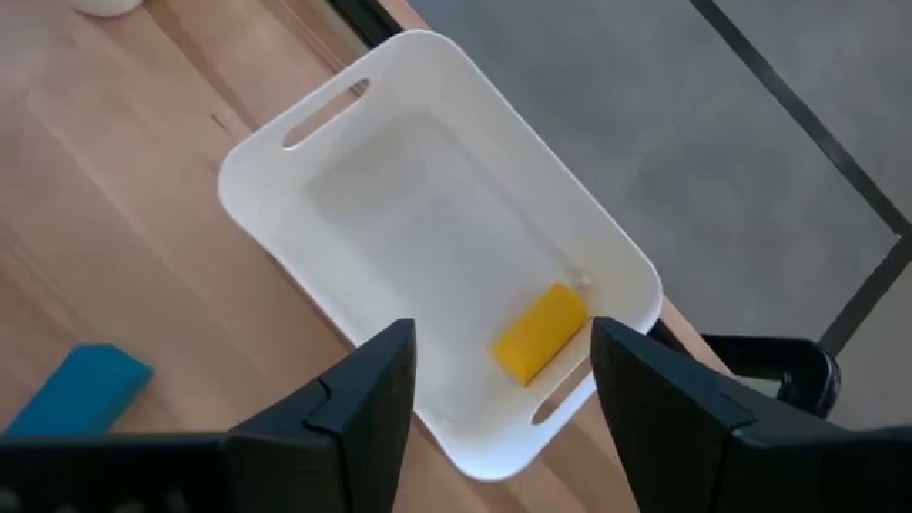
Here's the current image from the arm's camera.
Suppose another picture is butted against this photo's right edge. Is the blue bar block at (87, 394) nearer that shared border than the opposite edge?
no

If the robot turned its wrist camera as little as possible so that the blue bar block at (87, 394) just slipped out of view, would it turn right or left?
right

